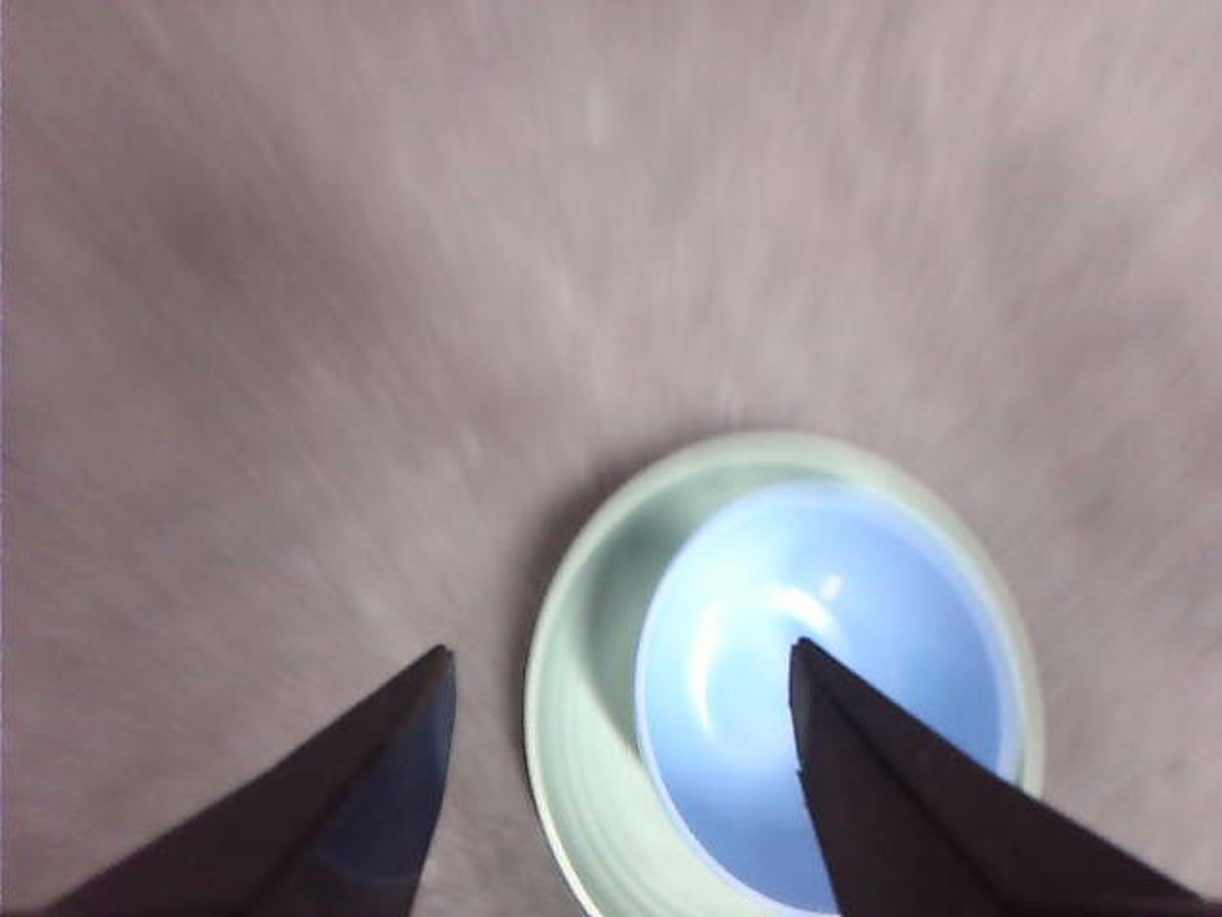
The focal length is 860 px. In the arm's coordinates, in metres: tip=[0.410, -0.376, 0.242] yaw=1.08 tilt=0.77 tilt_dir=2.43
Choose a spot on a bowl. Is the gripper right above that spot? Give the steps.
Bowl: pixel (736, 679)
Going straight down, the gripper lands at: (506, 760)
Error right in the picture ≈ 0.089 m
Error up in the picture ≈ 0.031 m
Picture right, in the arm's axes = (cos(yaw), sin(yaw)) = (cos(1.08), sin(1.08)) = (0.471, 0.882)
Picture up, in the arm's axes = (-sin(yaw), cos(yaw)) = (-0.882, 0.471)
Move = error right * picture right + error up * picture up = 0.089 * (0.471, 0.882) + 0.031 * (-0.882, 0.471) = (0.015, 0.093) m
Goal = tip + move = (0.410, -0.376) + (0.015, 0.093) = (0.425, -0.283) m
Distance to move = sqrt(0.015^2 + 0.093^2) = 0.094 m
Lined up (within 0.02 m)? 0.094 >= 0.02, so no
